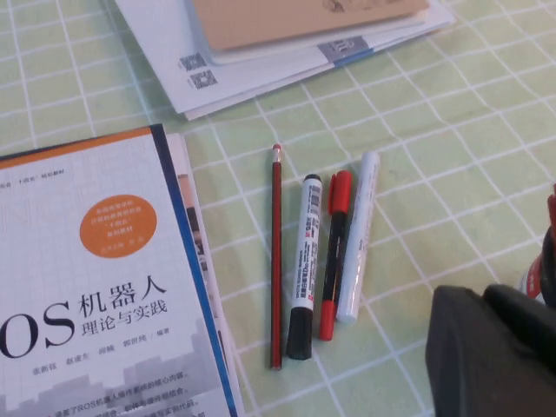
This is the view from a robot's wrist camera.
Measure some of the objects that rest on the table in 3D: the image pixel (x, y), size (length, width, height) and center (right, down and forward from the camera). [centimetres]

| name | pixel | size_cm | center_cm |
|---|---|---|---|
| white marker | [299, 344] | [14.1, 1.8, 1.5] | [2.0, 3.8, 37.4] |

